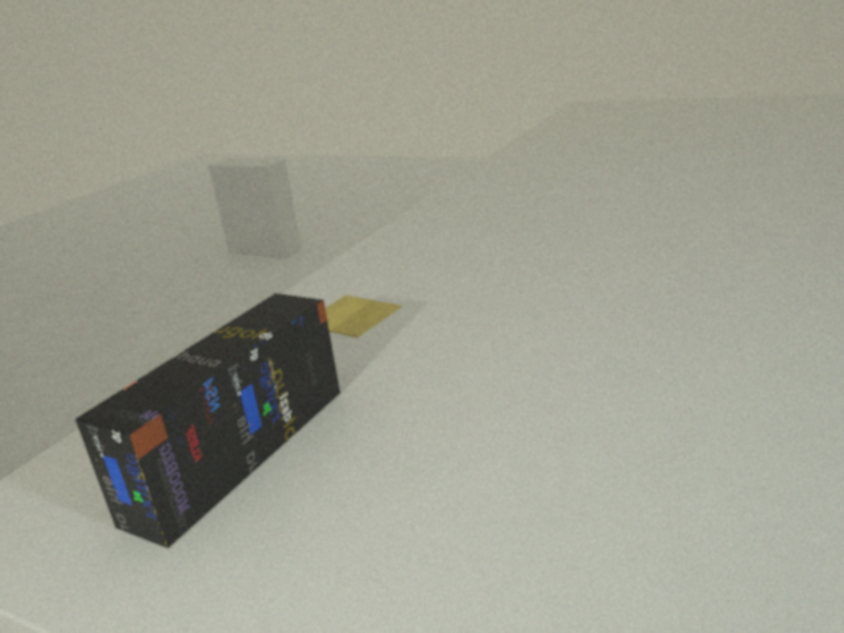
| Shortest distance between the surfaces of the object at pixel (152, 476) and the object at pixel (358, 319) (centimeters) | 10 |
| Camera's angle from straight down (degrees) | 65 |
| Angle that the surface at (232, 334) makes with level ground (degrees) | 0 |
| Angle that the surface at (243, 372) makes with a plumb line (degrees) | 0 |
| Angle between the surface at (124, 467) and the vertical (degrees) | 0 |
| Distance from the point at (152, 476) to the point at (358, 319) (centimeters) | 33 |
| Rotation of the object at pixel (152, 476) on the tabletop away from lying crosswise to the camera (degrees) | 62 |
